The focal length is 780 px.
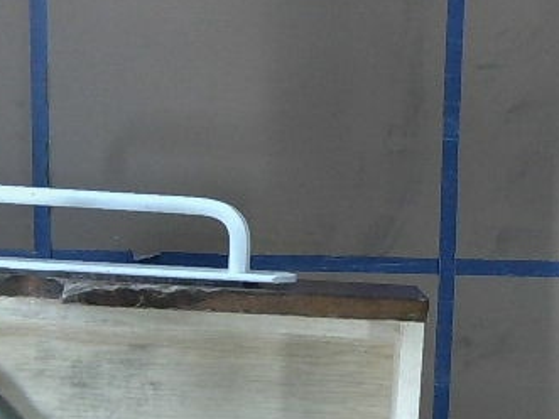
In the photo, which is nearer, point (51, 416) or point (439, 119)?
point (51, 416)

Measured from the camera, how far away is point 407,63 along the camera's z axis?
0.459 m

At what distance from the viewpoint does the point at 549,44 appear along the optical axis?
0.447 m

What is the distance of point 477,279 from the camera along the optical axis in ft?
1.529

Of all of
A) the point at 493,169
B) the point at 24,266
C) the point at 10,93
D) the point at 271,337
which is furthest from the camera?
the point at 10,93

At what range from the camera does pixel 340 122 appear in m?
0.467

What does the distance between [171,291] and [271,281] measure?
0.133 ft

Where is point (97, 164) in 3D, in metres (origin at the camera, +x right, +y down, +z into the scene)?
(-0.108, -0.027, 0.488)

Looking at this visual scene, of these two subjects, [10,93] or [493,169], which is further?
[10,93]

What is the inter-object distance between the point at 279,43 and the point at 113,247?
15.9cm

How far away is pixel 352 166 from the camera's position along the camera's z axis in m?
0.469

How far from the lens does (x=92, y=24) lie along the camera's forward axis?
0.479m

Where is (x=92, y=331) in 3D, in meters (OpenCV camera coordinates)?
(-0.087, 0.057, 0.380)

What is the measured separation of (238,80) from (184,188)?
0.072 meters

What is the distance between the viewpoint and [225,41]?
0.471m

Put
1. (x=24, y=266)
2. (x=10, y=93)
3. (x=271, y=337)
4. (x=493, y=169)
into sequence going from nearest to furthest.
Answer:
1. (x=24, y=266)
2. (x=271, y=337)
3. (x=493, y=169)
4. (x=10, y=93)

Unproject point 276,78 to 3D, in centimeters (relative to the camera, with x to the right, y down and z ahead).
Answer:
(-0.2, -7.7, 46.9)

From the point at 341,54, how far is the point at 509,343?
20.3 cm

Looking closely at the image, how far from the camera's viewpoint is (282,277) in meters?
0.327

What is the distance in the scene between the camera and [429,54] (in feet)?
1.498

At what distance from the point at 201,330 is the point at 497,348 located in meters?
0.197

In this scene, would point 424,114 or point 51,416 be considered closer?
point 51,416

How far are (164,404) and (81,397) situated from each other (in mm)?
39
